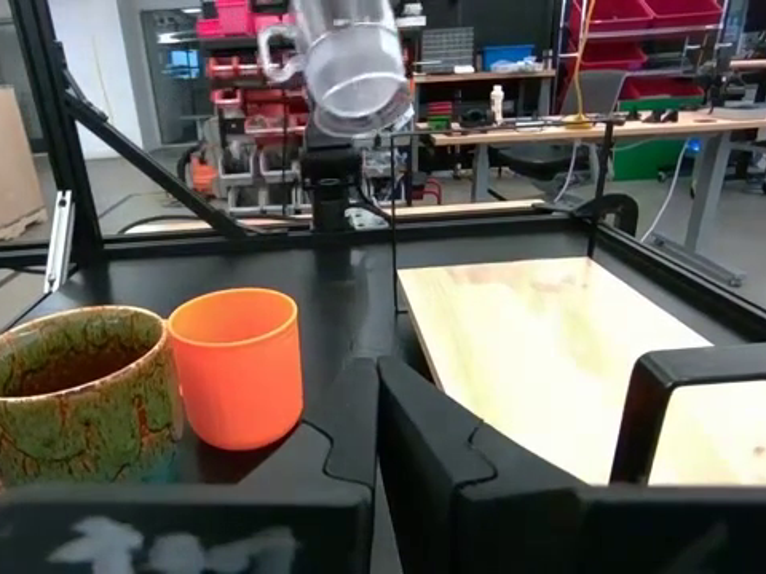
How far must the arm move sideways so the gripper is aligned with the orange mug? Left 64 millimeters
Along the approach vector, what's the offset from the TCP to the orange mug? 185 millimeters
